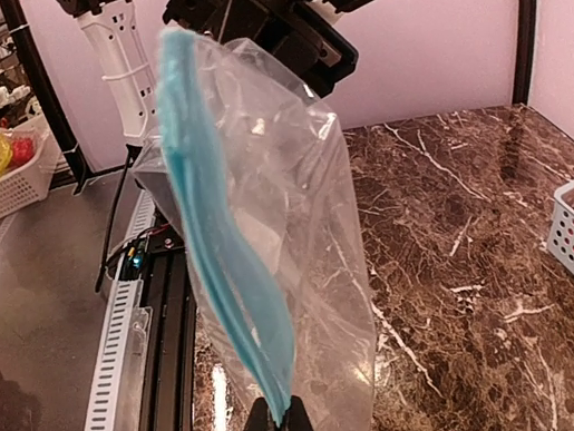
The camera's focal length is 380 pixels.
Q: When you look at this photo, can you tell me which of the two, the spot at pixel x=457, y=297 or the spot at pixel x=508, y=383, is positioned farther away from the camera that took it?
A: the spot at pixel x=457, y=297
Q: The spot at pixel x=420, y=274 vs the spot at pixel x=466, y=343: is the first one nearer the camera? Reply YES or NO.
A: NO
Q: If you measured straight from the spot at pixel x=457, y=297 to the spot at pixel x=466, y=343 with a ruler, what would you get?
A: 6.0 centimetres
